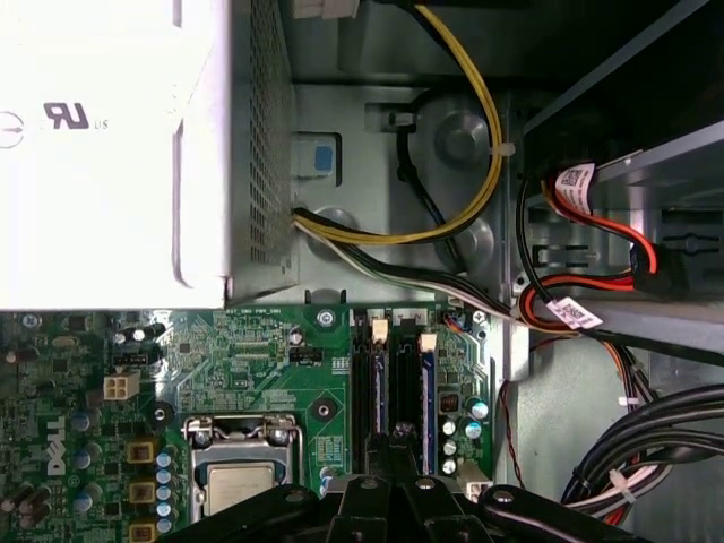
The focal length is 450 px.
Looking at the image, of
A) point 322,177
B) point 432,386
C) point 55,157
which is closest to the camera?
point 55,157

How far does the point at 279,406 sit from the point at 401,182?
123mm

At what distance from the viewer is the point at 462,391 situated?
214 mm

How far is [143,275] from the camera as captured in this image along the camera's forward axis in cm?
6.7

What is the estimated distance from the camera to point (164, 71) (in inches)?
2.63

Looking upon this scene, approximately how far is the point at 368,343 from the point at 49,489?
0.524ft

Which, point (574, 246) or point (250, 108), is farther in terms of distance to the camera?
point (574, 246)

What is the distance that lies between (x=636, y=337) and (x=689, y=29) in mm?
87

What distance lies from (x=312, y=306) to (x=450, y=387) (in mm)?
76

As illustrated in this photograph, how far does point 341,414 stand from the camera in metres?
0.212

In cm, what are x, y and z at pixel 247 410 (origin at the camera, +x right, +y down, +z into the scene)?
(-5.4, 6.2, 20.8)

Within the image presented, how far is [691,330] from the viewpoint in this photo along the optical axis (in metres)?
0.110

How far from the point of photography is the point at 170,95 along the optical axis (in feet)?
0.219

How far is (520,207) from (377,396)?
0.105 metres

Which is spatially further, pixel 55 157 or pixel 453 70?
pixel 453 70

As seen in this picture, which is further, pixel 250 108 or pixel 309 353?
pixel 309 353

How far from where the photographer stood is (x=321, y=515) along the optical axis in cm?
10.4

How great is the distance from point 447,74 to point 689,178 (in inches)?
4.32

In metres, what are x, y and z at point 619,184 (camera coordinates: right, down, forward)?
(0.096, -0.034, 0.165)

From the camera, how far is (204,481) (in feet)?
0.663

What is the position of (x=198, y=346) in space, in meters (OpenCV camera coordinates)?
(-0.076, 0.032, 0.206)

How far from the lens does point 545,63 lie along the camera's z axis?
190mm

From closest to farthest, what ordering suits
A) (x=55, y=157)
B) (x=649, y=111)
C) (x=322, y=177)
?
(x=55, y=157) < (x=649, y=111) < (x=322, y=177)
